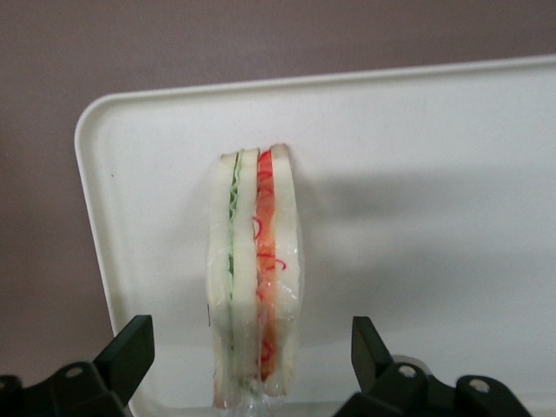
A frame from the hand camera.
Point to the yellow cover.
I can't answer that: there isn't a yellow cover in the photo.

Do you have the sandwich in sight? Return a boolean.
true

